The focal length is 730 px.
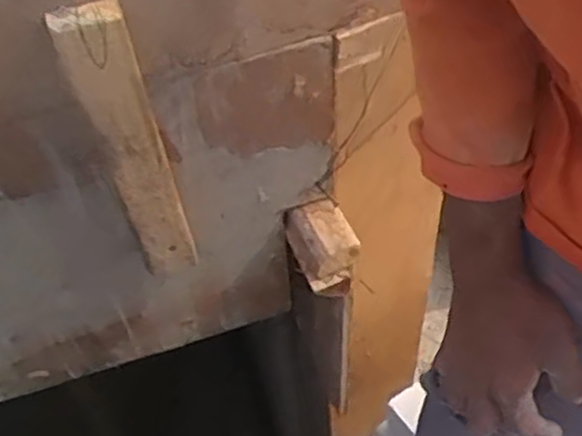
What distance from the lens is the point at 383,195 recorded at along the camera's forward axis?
90.8cm

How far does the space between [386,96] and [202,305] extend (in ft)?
1.144

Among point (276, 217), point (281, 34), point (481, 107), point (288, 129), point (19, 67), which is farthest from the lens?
point (276, 217)

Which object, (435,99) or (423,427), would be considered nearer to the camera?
(435,99)

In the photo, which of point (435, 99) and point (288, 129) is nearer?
point (435, 99)

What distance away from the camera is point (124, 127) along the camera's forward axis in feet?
2.166

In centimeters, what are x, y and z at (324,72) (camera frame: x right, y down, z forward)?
(3.4, -14.6, 73.5)

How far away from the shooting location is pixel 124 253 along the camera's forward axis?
2.709ft

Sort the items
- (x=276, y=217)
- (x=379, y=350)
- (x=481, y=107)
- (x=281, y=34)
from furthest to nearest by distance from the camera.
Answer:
(x=379, y=350)
(x=276, y=217)
(x=281, y=34)
(x=481, y=107)

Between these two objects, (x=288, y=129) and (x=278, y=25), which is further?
(x=288, y=129)

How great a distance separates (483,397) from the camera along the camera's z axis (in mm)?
490

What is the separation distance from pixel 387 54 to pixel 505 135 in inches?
12.72

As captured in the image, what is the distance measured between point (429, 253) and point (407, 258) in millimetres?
49

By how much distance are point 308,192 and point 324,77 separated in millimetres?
148

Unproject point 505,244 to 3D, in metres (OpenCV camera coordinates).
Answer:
(0.139, 0.017, 0.467)

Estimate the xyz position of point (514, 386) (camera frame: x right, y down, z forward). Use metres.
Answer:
(0.149, 0.112, 0.479)

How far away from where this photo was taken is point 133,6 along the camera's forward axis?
626 mm

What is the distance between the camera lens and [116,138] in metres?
0.665

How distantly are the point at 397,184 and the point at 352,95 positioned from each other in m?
0.189

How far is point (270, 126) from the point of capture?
757 millimetres

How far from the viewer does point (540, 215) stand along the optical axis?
0.459 metres

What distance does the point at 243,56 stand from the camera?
2.247 ft

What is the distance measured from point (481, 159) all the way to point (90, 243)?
48.3 cm
